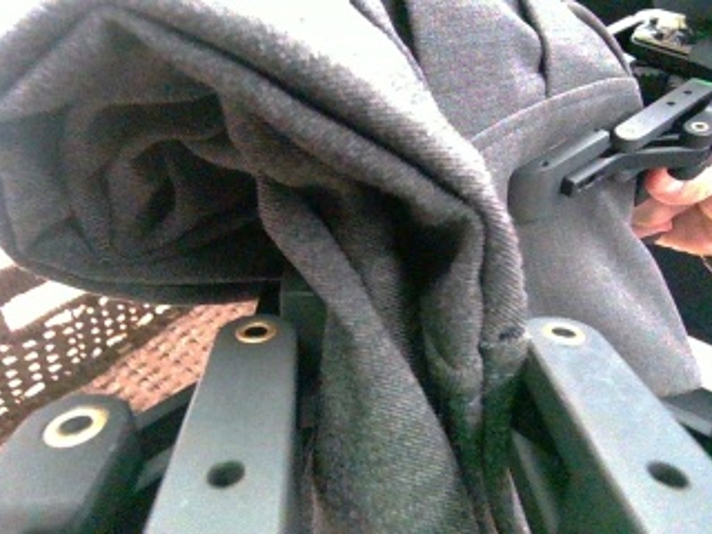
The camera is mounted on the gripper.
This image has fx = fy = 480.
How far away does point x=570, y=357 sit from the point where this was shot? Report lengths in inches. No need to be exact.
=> 3 in
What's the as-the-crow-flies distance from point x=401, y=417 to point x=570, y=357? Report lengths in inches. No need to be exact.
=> 1 in
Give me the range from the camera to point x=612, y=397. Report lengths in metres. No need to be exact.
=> 0.06 m
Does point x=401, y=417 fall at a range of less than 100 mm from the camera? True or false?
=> True
